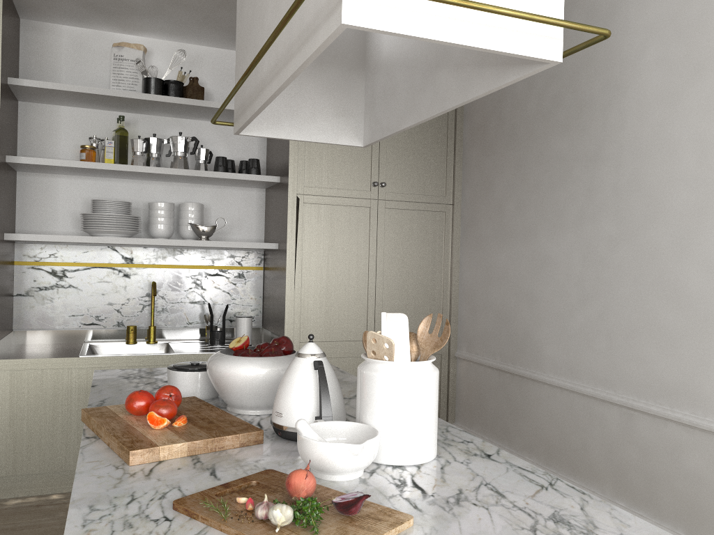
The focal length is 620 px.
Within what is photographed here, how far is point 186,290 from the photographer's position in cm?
359

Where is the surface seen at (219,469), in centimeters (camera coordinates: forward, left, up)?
(119, 26, -39)

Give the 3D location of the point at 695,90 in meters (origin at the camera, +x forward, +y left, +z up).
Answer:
(2.18, -1.19, 0.62)

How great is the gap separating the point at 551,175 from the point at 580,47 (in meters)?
1.87

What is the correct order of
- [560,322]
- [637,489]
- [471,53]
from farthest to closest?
[560,322] > [637,489] > [471,53]

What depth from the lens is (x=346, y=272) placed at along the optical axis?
3.43 metres

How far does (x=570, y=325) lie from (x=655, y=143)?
0.86 meters

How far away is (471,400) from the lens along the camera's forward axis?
138 inches

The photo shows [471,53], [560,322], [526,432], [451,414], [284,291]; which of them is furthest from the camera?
[451,414]

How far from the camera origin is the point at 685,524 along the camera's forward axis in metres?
2.18

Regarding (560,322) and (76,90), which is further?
(76,90)

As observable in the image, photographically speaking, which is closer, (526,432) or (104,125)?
(526,432)

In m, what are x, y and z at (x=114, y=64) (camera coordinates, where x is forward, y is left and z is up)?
(3.34, 1.31, 1.10)

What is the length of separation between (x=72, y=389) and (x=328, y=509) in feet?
7.65

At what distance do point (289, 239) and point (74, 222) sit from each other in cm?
120

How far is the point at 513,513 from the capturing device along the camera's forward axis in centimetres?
102

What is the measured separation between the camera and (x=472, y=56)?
51.6 inches

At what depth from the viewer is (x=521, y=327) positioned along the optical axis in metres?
3.08

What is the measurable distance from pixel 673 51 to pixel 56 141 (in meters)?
2.99

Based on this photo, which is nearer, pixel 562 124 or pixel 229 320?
pixel 562 124

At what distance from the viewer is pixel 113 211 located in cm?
318

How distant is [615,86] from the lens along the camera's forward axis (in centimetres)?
253

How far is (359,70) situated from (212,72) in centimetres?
204
